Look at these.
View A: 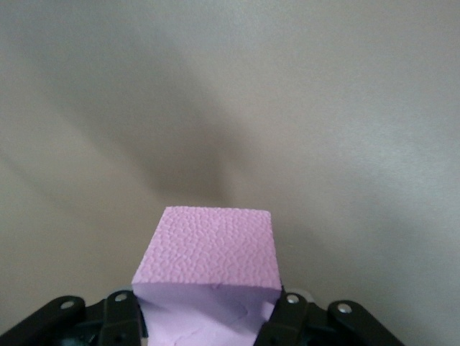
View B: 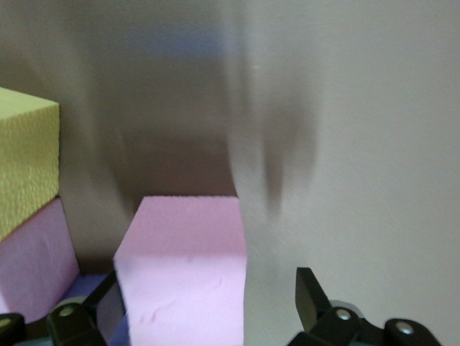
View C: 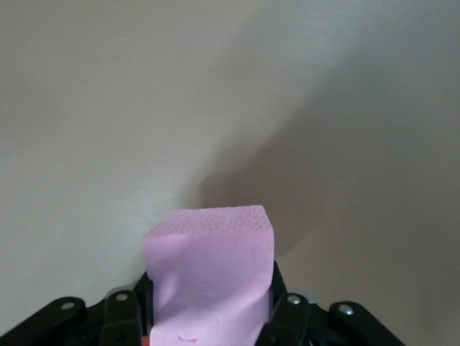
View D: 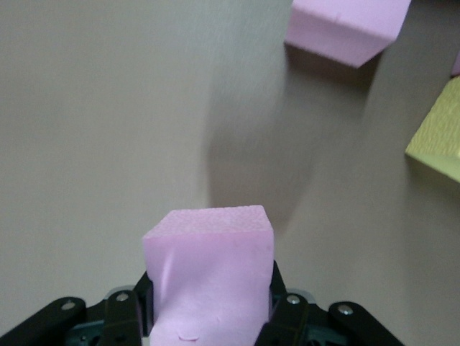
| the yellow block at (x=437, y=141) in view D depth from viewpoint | 7.0 inches |
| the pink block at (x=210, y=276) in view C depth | 4.9 inches |
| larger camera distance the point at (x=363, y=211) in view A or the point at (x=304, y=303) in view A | The point at (x=363, y=211) in view A |
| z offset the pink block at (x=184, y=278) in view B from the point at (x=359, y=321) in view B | 1.0 inches |
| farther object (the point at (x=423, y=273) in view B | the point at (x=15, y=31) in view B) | The point at (x=423, y=273) in view B |
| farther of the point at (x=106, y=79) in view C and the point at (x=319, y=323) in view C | The point at (x=106, y=79) in view C |
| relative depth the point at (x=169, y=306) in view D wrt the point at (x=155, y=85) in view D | -3.8 inches |
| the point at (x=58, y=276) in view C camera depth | 8.9 inches |
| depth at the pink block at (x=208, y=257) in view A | 4.8 inches |
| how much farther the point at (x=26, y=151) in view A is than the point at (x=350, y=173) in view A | 1.8 inches |
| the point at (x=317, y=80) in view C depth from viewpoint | 7.9 inches |
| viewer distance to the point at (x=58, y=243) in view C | 8.8 inches |
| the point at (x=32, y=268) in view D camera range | 10.1 inches |
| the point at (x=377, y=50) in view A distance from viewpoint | 8.3 inches |
